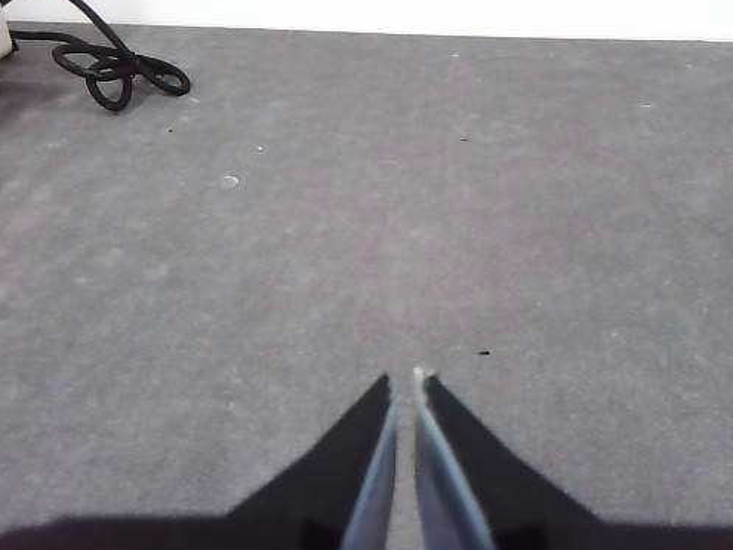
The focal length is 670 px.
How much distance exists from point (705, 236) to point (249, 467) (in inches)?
11.64

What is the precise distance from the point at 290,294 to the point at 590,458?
0.167m

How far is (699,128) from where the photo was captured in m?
0.521

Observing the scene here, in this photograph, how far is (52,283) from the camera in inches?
14.10

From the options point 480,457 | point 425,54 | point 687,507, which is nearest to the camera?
point 480,457

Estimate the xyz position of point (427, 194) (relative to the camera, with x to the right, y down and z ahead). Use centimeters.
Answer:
(4.0, -5.3, 43.4)

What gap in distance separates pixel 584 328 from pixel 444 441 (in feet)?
0.799

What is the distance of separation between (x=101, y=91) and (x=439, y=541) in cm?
54.9

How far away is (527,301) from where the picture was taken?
34.0cm

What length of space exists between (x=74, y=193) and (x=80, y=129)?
10.4 centimetres

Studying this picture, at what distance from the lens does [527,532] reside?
61 millimetres

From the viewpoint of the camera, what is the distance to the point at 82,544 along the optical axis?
56 millimetres

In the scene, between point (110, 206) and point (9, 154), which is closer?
point (110, 206)

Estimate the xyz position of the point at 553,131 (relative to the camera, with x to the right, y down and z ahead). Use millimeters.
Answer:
(148, -114, 519)

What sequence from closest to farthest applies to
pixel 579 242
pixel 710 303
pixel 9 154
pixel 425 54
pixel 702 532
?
1. pixel 702 532
2. pixel 710 303
3. pixel 579 242
4. pixel 9 154
5. pixel 425 54

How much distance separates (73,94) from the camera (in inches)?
22.67

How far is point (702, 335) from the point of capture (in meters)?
0.317

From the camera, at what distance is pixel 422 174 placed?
458 millimetres

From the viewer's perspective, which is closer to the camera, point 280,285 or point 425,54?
point 280,285

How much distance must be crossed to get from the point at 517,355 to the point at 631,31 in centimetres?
56.6

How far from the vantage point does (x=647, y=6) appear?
708 millimetres

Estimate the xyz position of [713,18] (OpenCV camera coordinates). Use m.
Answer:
(0.381, -0.282, 0.708)

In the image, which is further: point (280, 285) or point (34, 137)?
point (34, 137)
